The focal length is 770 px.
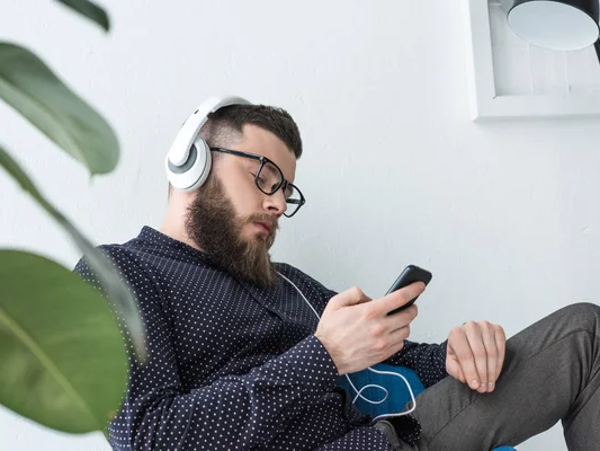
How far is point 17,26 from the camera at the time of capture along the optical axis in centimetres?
151

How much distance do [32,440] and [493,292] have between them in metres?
1.02

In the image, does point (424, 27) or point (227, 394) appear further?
point (424, 27)

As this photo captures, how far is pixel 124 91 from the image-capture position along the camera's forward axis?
1.55 metres

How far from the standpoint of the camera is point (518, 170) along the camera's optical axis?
180 centimetres

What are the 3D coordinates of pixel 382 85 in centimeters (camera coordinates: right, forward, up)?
(19, 174, 32)

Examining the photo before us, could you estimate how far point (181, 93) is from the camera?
5.19ft

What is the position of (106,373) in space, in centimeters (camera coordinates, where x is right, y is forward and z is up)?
(-6, 23, -5)

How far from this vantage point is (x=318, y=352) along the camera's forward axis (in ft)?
3.40

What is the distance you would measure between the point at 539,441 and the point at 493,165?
0.63 meters

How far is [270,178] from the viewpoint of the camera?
1392mm

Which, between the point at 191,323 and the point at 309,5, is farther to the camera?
the point at 309,5

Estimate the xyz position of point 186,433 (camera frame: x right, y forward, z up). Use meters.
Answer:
(-0.15, 0.99, -0.27)

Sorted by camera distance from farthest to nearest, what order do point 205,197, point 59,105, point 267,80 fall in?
point 267,80, point 205,197, point 59,105

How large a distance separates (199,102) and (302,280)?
16.9 inches

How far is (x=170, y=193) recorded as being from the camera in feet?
4.76

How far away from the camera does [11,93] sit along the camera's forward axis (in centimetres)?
28

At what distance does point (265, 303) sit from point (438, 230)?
56cm

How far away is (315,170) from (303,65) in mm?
233

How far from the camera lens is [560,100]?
1810 millimetres

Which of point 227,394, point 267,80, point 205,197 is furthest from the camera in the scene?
point 267,80

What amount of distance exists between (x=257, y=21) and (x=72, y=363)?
1502mm
